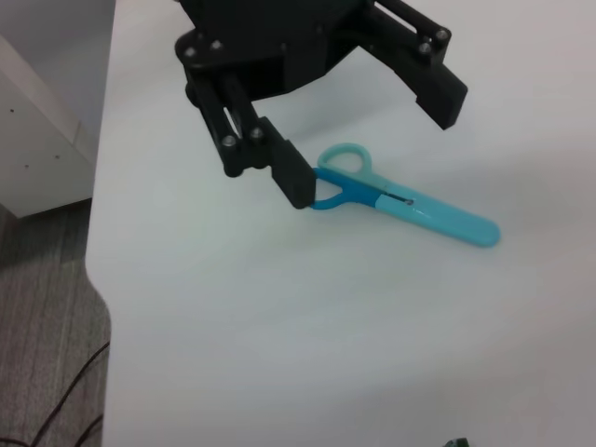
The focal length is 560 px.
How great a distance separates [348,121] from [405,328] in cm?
15.4

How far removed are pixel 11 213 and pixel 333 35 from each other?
179.7 centimetres

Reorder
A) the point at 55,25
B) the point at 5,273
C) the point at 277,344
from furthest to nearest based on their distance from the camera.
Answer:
1. the point at 5,273
2. the point at 55,25
3. the point at 277,344

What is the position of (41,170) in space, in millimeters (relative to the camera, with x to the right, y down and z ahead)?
(-718, -148, 1557)

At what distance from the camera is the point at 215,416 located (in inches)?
11.08

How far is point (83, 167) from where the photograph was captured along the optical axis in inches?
61.45

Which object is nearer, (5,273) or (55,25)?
(55,25)

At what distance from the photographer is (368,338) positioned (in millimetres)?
279

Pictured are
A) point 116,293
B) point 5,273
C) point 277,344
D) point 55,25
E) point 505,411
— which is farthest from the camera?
point 5,273

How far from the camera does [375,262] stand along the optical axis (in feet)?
0.993

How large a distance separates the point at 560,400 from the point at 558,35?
23.1 centimetres

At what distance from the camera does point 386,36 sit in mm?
244

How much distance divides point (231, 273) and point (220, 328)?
35 mm

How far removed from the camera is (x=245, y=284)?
12.69 inches

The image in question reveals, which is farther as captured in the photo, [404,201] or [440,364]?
[404,201]

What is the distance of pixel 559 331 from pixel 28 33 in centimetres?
67.8

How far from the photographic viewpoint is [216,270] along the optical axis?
335mm

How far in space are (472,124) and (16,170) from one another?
150.6 centimetres

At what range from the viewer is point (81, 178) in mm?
1593

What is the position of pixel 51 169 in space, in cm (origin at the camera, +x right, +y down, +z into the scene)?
(-69.2, -15.1, 156.0)

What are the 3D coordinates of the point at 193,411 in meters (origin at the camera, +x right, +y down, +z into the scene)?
(-0.056, 0.094, 0.287)

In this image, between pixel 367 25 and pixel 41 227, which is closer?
pixel 367 25

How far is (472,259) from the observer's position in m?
0.285
